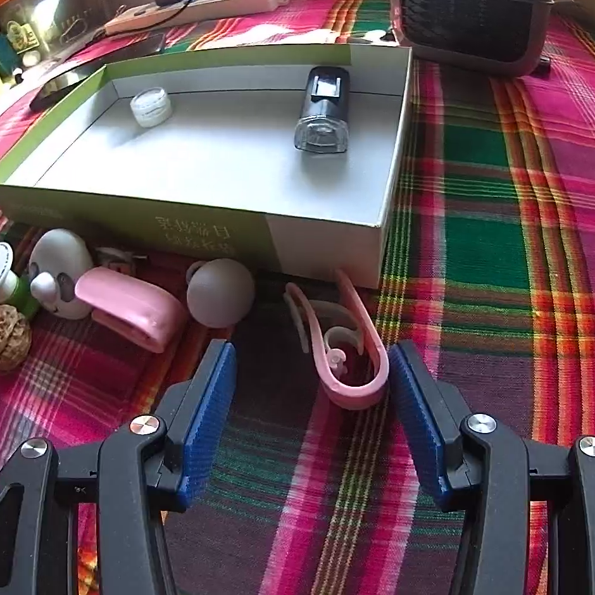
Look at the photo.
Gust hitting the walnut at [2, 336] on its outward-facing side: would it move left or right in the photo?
right
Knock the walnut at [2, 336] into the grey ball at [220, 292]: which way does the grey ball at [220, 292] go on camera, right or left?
right
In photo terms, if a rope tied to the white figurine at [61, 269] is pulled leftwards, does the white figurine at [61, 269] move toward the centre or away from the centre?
away from the centre
